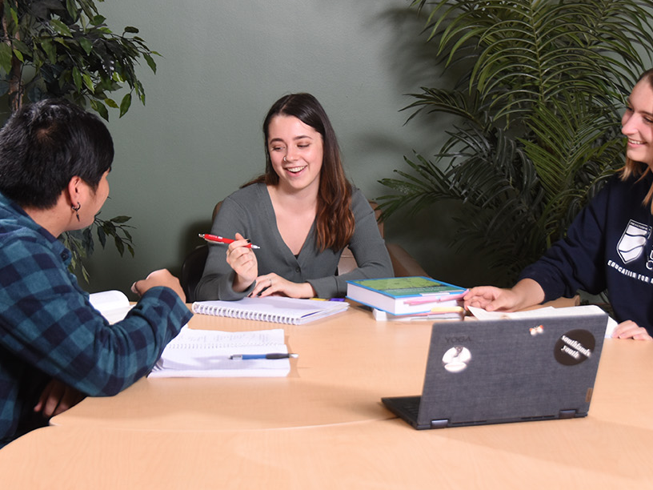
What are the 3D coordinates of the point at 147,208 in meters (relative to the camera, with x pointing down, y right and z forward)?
(-0.18, -0.88, 3.99)

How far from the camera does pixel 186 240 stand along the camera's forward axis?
4.03m

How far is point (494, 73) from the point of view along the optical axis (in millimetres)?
3252

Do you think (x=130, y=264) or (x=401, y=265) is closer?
(x=401, y=265)

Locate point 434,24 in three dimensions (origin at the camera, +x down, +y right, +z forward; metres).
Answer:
(-1.10, 0.54, 4.02)

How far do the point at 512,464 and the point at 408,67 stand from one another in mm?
3121

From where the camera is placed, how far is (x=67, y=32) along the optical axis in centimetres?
291

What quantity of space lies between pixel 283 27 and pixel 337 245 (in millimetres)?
1654

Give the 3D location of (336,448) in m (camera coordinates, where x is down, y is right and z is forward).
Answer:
(0.30, 0.02, 1.20)

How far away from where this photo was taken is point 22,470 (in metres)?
1.14

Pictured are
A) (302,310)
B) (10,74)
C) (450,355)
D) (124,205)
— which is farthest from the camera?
(124,205)

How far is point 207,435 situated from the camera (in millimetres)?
1257

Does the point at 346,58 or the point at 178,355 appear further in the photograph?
the point at 346,58

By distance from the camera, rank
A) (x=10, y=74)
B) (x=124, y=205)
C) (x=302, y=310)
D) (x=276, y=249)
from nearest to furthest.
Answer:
(x=302, y=310) → (x=276, y=249) → (x=10, y=74) → (x=124, y=205)

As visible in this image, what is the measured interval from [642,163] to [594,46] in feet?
4.82

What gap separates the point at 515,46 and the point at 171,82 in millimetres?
1620

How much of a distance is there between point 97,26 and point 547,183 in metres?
1.90

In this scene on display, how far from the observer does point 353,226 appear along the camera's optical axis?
2698 millimetres

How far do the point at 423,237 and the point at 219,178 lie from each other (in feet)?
3.56

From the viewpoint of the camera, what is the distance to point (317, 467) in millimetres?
1137

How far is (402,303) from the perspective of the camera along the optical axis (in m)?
2.01

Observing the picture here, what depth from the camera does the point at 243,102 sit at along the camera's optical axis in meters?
3.97

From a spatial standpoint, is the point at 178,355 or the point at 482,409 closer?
the point at 482,409
